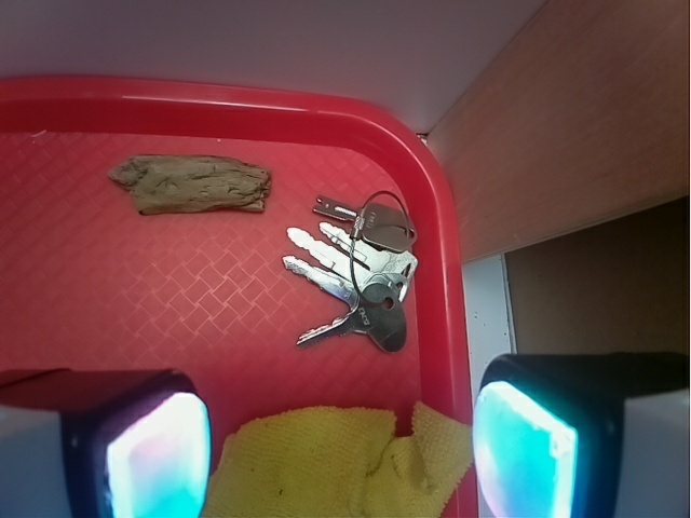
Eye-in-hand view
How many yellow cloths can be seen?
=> One
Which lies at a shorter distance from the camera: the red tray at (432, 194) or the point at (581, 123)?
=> the point at (581, 123)
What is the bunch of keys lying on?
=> The bunch of keys is lying on the red tray.
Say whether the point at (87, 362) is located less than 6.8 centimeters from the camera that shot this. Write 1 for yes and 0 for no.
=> 0
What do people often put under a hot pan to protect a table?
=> A trivet
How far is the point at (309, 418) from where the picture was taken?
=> approx. 14.1 centimeters
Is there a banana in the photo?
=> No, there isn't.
